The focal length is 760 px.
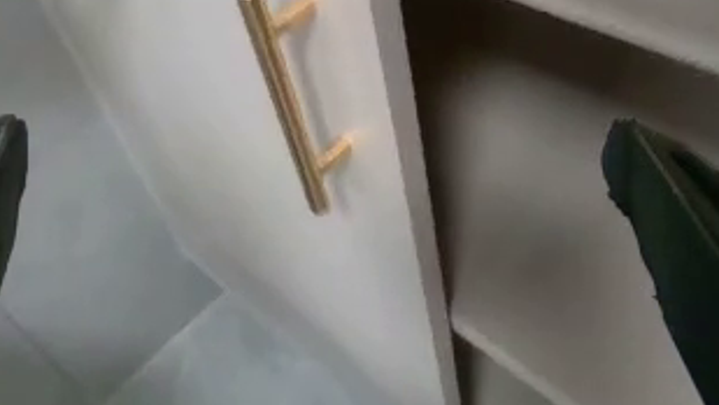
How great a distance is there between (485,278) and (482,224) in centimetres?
4.2

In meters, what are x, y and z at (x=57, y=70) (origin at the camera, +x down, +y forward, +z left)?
(-0.123, 0.682, 0.285)

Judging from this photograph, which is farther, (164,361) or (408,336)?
(164,361)

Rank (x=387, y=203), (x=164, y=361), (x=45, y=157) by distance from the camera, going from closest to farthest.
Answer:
(x=387, y=203) → (x=45, y=157) → (x=164, y=361)

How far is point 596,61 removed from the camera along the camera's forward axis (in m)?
0.61

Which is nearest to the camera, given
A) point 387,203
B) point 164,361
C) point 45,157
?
point 387,203

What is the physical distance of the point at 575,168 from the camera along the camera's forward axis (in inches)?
21.91

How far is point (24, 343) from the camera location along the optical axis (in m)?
0.82

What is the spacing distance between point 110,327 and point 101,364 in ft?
0.19

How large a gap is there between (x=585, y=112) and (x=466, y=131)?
0.09 m

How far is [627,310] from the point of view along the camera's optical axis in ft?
1.62

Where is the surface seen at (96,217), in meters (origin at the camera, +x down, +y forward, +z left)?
(0.017, 0.811, 0.291)

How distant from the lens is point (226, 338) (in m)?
1.00

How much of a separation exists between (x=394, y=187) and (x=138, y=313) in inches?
25.94

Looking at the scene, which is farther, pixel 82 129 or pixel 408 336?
pixel 82 129

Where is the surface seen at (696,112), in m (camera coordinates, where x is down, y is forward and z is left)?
(-0.065, 0.570, -0.236)

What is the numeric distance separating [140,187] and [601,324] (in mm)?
532

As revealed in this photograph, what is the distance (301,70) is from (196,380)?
711mm

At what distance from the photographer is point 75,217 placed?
0.79 m

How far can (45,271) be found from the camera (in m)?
0.80

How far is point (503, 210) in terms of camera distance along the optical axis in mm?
547

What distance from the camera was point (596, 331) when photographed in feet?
1.60
